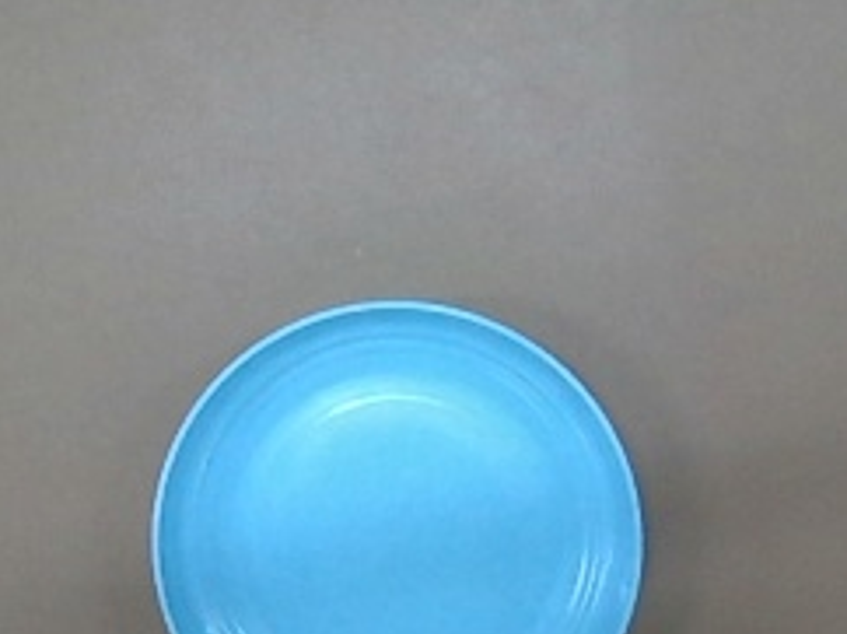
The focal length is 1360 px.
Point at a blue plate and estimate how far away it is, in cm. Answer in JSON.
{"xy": [400, 530], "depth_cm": 56.6}
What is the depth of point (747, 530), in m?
0.567
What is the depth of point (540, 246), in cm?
56.2
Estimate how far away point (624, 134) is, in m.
0.558
